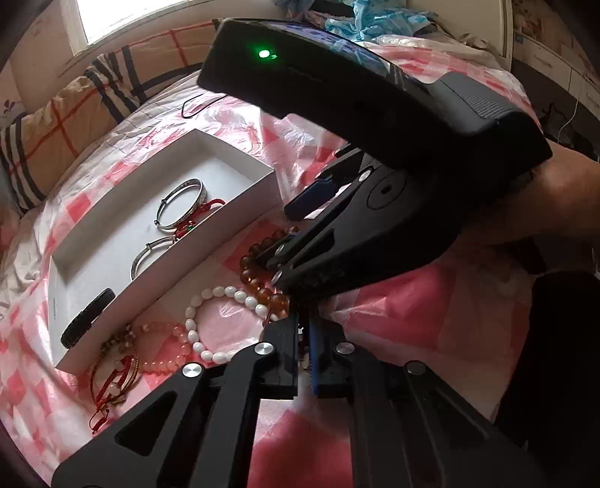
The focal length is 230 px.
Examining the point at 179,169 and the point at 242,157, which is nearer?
the point at 242,157

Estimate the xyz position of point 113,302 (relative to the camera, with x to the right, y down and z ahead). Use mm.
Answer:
(-141, 44, 130)

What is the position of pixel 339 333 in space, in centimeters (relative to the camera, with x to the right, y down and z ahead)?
(1.7, 3.7, 8.9)

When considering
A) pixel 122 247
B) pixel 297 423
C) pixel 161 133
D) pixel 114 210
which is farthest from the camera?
pixel 161 133

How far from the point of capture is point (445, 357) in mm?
89

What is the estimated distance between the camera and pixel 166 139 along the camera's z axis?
0.37 metres

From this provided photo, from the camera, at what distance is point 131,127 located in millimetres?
518

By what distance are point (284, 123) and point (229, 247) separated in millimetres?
180

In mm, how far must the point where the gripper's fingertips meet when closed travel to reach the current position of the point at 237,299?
45

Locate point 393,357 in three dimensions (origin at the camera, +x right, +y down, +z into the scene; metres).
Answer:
(0.047, 0.056, 0.097)

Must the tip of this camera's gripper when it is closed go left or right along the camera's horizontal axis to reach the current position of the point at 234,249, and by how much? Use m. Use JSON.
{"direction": "left", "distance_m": 0.051}

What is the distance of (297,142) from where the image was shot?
24.9 centimetres

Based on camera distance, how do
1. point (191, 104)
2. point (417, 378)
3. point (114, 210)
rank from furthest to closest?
point (191, 104)
point (114, 210)
point (417, 378)

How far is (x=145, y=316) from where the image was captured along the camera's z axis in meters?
0.15

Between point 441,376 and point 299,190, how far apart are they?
0.604ft

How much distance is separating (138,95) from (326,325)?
1.02 metres

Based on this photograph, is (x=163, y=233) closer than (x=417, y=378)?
No

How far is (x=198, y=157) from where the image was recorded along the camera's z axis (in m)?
0.28

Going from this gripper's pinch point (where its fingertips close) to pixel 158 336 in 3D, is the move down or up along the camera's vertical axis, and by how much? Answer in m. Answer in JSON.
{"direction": "down", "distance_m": 0.036}

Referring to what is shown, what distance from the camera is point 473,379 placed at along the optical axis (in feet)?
0.25

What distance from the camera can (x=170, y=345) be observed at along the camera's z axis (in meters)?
0.14

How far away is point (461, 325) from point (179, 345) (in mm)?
181

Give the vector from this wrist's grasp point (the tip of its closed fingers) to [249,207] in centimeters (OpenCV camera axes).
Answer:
(-4.0, -6.5, 5.6)

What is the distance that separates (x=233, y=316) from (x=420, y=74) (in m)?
0.56

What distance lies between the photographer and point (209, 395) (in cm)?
6.3

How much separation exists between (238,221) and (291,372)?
14.0cm

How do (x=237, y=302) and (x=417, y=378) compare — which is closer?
(x=417, y=378)
